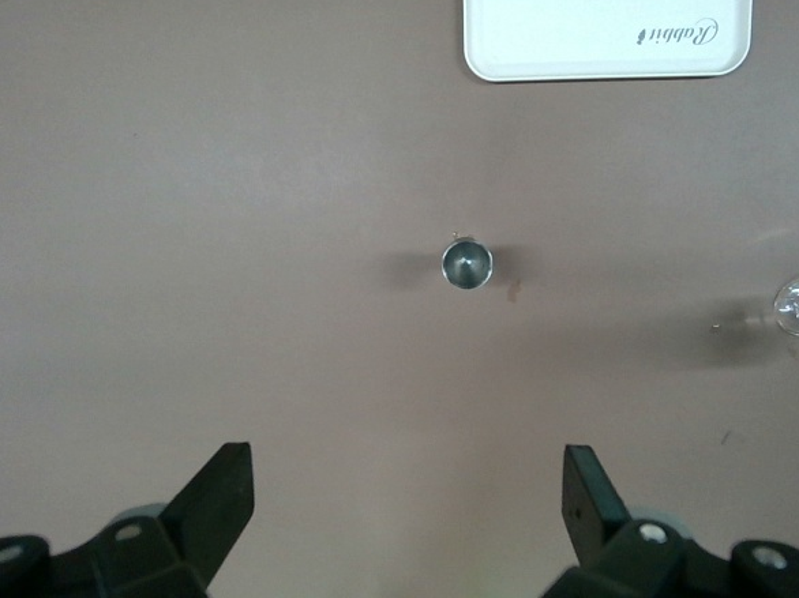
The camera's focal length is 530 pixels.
Question: Does the small metal cup lie on the left-hand or right-hand side of the gripper?
Answer: right

Question: fingertips to the small metal cup, forward component along the tool axis only?
Answer: 39.3 centimeters

